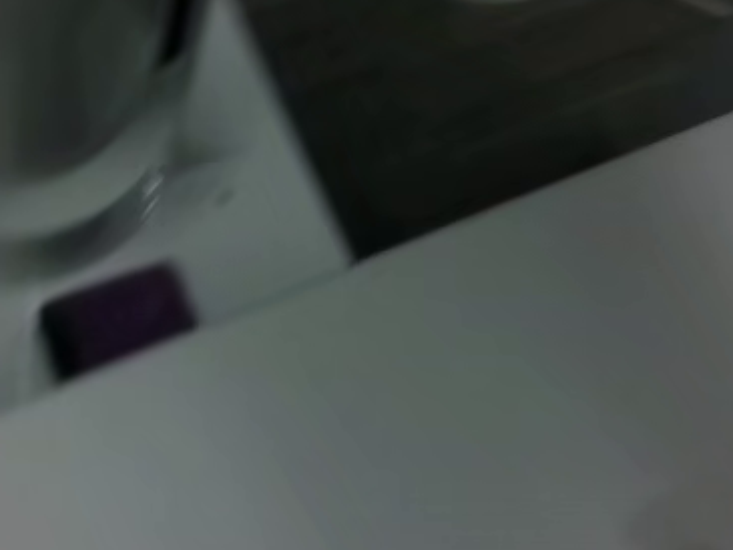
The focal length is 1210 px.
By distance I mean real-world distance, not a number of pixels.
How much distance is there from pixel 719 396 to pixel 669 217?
0.171ft

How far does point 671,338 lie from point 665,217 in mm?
36

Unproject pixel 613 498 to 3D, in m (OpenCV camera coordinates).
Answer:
(0.064, 0.059, 0.321)

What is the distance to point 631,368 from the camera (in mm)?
335

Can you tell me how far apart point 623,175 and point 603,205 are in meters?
0.012

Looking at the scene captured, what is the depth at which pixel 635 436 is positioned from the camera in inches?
12.95

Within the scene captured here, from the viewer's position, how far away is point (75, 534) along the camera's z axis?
0.283 metres

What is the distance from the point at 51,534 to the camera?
281 millimetres

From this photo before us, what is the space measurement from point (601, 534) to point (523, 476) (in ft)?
0.081

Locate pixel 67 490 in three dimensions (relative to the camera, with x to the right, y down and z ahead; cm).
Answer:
(-7.2, 5.2, 28.5)

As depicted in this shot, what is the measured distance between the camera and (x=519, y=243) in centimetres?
33.9

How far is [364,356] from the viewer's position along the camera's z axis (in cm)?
31.6

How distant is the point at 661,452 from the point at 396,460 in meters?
0.073

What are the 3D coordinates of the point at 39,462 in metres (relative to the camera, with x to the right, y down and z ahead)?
(-0.078, 0.045, 0.286)

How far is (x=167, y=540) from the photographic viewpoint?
288 mm

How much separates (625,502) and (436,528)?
5.2 centimetres

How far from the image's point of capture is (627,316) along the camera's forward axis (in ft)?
1.116

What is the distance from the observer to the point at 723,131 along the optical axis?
367 mm
